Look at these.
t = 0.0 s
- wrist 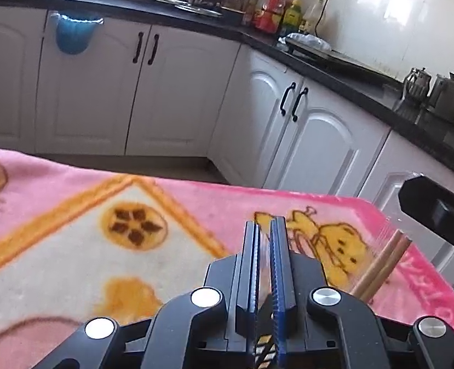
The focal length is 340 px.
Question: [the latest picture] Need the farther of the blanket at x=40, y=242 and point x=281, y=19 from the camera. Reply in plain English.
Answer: point x=281, y=19

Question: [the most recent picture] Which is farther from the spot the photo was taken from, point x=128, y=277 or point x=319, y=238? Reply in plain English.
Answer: Point x=319, y=238 is farther.

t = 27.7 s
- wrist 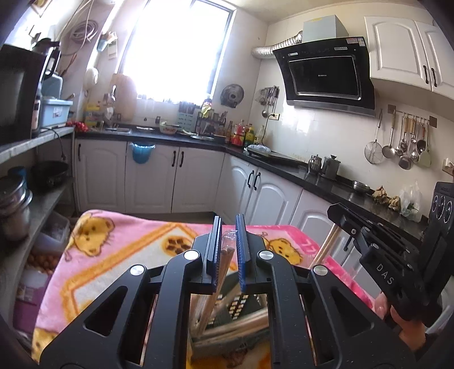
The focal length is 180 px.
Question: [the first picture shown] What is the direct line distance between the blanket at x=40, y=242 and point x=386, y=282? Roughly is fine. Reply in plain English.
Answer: Estimated: 485 millimeters.

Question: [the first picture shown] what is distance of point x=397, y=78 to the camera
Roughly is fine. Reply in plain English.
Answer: Point x=397, y=78 sits about 1333 millimeters away.

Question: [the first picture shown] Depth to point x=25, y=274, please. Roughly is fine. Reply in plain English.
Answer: 312 millimeters, roughly.

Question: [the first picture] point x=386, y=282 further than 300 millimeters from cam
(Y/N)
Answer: Y

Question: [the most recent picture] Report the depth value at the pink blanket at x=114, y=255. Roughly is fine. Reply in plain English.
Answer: That's 332 millimeters.

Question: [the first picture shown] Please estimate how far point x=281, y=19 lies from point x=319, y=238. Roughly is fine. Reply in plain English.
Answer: It's about 1474 millimeters.

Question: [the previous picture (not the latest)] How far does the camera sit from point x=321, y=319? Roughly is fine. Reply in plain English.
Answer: I'd say 75 millimeters.

